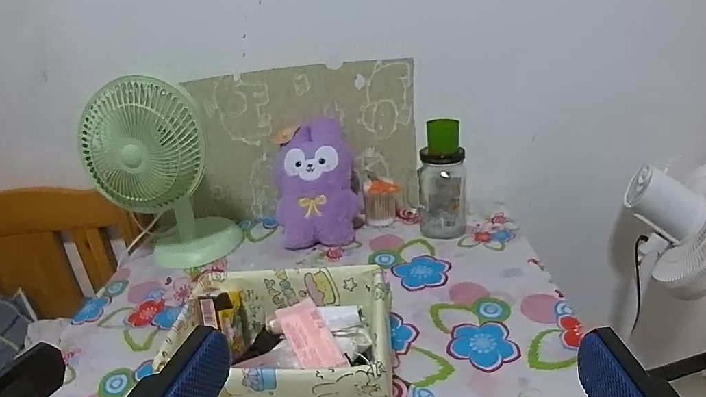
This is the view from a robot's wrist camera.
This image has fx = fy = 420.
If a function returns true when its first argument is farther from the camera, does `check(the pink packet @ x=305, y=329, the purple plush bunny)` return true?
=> No.
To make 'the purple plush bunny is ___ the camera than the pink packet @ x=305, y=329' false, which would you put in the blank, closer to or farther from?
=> Closer to.
